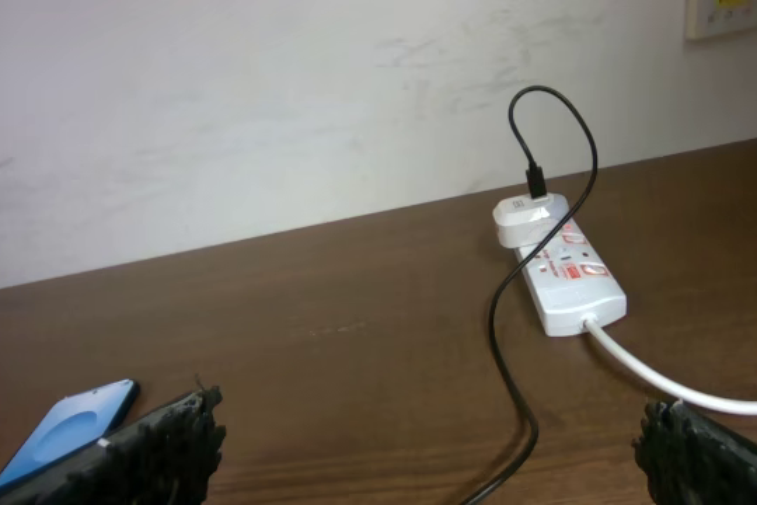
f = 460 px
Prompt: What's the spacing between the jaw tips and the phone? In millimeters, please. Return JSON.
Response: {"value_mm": 409}

